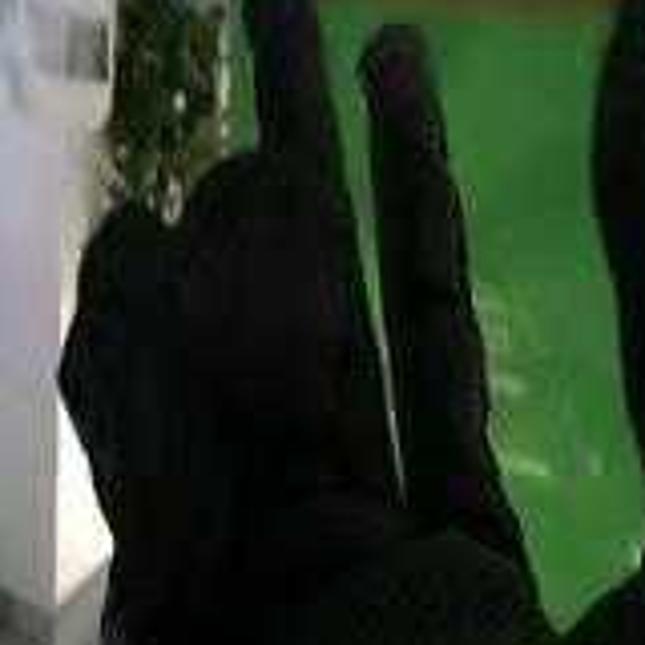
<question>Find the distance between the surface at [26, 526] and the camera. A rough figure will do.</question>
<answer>Depth: 2.5 m.</answer>
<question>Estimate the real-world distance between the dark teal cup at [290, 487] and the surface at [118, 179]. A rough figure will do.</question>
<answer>I'd need a view that shows the dark teal cup, and this one doesn't.</answer>
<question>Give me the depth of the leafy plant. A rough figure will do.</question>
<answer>Close to 2.6 m.</answer>
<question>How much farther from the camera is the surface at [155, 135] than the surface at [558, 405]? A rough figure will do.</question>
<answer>1.6 m, approximately.</answer>
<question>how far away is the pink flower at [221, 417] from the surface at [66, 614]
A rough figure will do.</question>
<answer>I can't see the pink flower here.</answer>
